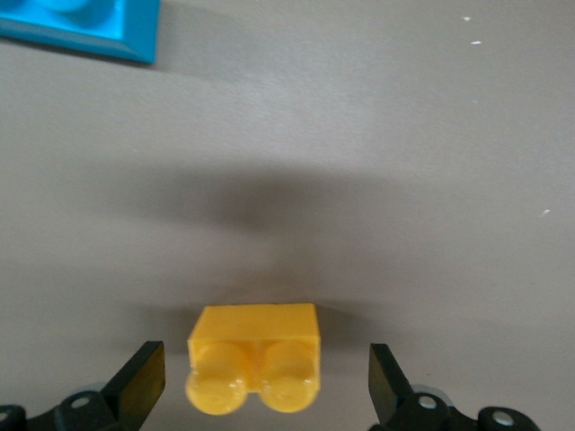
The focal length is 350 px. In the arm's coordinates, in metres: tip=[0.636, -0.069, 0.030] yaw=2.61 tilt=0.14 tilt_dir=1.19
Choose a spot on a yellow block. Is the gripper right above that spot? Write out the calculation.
Yellow block: pixel (256, 356)
Going straight down, the gripper lands at: (269, 334)
Error right in the picture: about -0.008 m
Error up in the picture: about -0.010 m
Picture right, in the arm's axes = (cos(yaw), sin(yaw)) = (cos(2.61), sin(2.61)) = (-0.862, 0.507)
Picture up, in the arm's axes = (-sin(yaw), cos(yaw)) = (-0.507, -0.862)
Move = error right * picture right + error up * picture up = -0.008 * (-0.862, 0.507) + (-0.010) * (-0.507, -0.862) = (0.012, 0.005) m
New position = tip + move = (0.636, -0.069) + (0.012, 0.005) = (0.648, -0.064) m
Length of the move = sqrt(0.012^2 + 0.005^2) = 0.013 m
Lined up (within 0.02 m)? 0.013 < 0.02, so yes
